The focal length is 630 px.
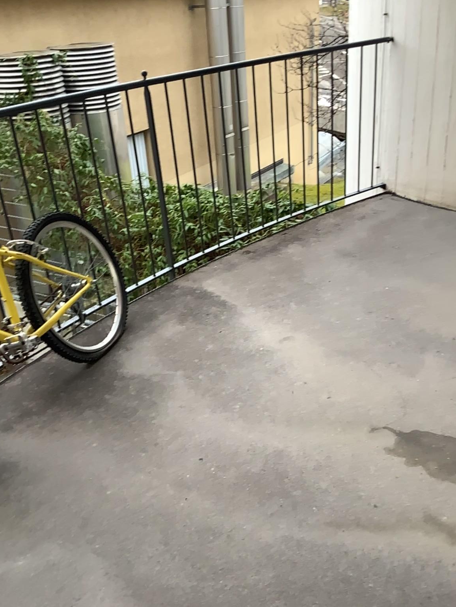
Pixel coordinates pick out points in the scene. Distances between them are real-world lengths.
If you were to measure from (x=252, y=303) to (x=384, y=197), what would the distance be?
183 centimetres

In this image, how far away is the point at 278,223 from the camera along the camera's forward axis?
3917mm

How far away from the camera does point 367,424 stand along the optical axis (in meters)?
2.18

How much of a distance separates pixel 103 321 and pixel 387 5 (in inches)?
110

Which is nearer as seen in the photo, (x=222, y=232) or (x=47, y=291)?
(x=47, y=291)

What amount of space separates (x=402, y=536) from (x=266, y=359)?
995 millimetres

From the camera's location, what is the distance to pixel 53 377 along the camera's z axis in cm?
254

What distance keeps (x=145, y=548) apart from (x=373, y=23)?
3667mm

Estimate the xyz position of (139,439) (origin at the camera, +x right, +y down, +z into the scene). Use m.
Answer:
(-0.30, 0.47, 2.17)

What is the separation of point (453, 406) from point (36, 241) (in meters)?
1.69

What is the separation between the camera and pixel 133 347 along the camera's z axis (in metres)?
2.72

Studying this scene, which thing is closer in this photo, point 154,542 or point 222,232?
point 154,542

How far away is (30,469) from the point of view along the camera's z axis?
2060 millimetres

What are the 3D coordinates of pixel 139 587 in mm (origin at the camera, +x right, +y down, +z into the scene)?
(-226, 725, 1637)

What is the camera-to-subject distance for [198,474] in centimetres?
200

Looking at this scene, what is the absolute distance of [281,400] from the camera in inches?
91.8

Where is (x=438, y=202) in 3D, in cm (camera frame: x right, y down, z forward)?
(137, -65, 405)

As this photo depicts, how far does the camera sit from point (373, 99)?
4236 mm

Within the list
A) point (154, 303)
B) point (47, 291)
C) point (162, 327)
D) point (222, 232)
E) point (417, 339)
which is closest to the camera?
point (47, 291)

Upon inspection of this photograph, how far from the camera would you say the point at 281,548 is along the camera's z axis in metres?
1.72

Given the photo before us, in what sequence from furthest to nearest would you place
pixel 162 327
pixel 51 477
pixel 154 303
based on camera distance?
pixel 154 303 > pixel 162 327 > pixel 51 477

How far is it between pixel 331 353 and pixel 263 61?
6.03 feet
